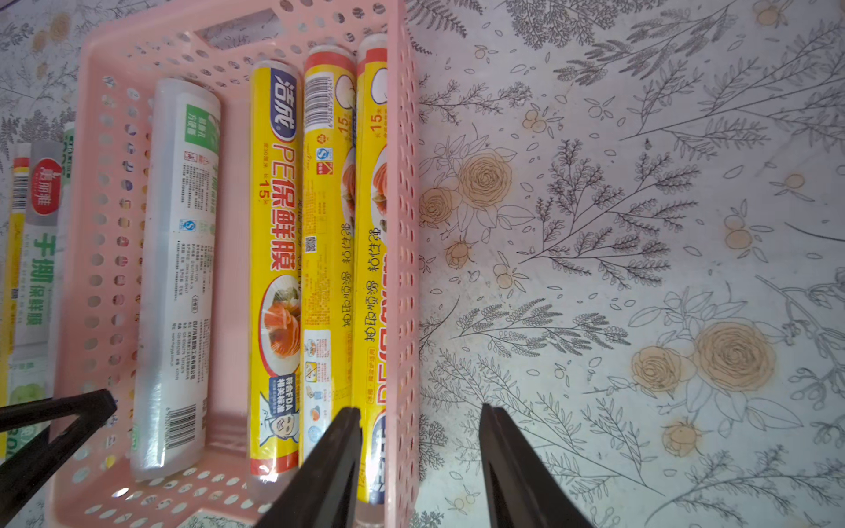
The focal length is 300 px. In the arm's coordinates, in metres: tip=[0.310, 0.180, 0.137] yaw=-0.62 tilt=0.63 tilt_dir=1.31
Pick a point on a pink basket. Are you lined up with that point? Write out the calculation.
Pink basket: at (142, 48)
Where the gripper would land if lowered straight down: (461, 355)
Error right in the picture ≈ -0.236 m
Error up in the picture ≈ 0.216 m
Picture right, in the arm's axes = (cos(yaw), sin(yaw)) = (cos(-0.62), sin(-0.62)) = (0.814, -0.581)
Picture up, in the arm's axes = (-sin(yaw), cos(yaw)) = (0.581, 0.814)
Move = error right * picture right + error up * picture up = -0.236 * (0.814, -0.581) + 0.216 * (0.581, 0.814) = (-0.067, 0.313) m
Target = tip + move = (0.310, 0.180) + (-0.067, 0.313) = (0.243, 0.493) m
Length of the move = sqrt((-0.067)^2 + 0.313^2) = 0.320 m
Lined up (within 0.02 m)? 0.320 >= 0.02, so no
